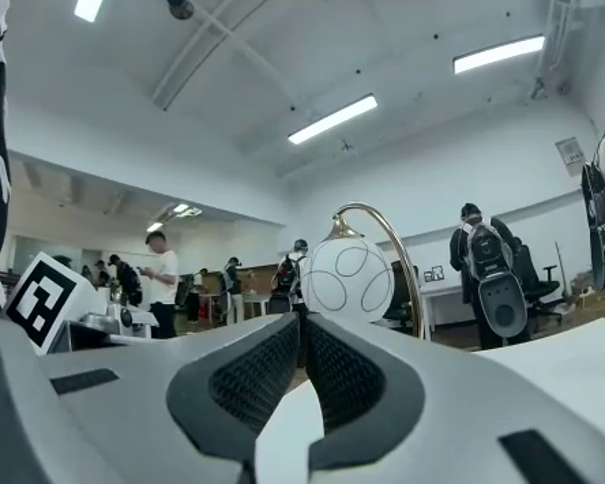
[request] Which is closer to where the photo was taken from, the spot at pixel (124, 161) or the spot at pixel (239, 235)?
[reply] the spot at pixel (124, 161)
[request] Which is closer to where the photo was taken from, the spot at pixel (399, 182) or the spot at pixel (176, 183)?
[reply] the spot at pixel (176, 183)
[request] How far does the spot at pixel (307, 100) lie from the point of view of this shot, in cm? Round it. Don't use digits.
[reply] two hundred twenty-five centimetres
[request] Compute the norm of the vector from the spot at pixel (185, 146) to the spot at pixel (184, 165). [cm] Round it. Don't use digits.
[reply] twenty-nine centimetres
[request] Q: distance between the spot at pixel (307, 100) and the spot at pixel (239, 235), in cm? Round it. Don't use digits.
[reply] three hundred fifty-eight centimetres
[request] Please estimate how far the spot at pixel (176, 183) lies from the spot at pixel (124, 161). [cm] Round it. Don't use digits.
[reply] sixty-eight centimetres
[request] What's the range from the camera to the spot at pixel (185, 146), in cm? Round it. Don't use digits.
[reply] two hundred forty-one centimetres
